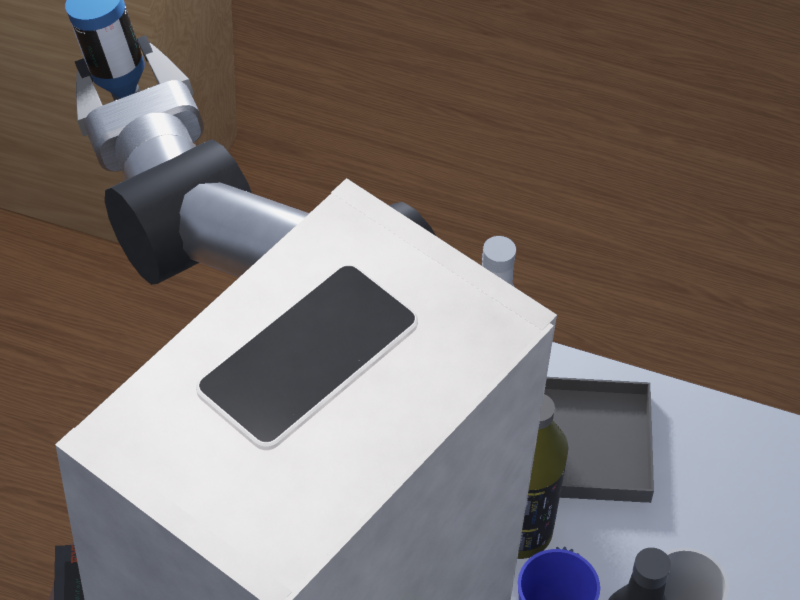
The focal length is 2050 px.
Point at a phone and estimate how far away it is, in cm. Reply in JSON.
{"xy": [306, 357], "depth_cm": 138.0}
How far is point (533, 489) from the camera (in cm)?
185.1
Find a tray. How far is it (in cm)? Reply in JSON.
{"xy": [605, 438], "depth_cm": 203.4}
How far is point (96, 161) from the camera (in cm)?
318.7
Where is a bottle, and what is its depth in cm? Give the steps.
Location: (107, 44)
Endpoints: (82, 53), (135, 35)
Apparent size = √((135 − 82)² + (53 − 35)²) = 56 px
Physical size ≈ 5.7 cm
Distance from the camera = focal length × physical size ÷ apparent size = 2050 × 5.7 ÷ 56 = 208.7 cm
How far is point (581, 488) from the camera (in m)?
1.98
